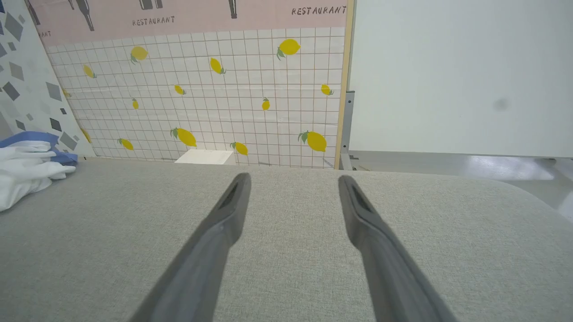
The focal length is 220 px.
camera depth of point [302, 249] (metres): 0.254
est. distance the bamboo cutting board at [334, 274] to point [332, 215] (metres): not found
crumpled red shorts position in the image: crumpled red shorts not visible
